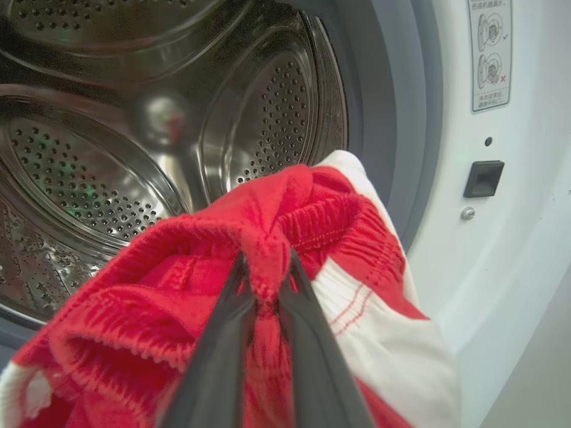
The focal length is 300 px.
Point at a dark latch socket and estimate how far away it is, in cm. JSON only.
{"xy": [483, 178], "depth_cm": 17.3}
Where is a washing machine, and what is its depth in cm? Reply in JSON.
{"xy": [524, 235], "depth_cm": 18.5}
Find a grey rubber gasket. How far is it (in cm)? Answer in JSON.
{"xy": [391, 113], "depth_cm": 14.4}
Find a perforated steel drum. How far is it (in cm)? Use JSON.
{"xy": [70, 144], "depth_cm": 43.8}
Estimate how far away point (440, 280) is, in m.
0.203
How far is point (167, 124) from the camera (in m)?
0.448
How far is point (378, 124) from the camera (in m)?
0.154
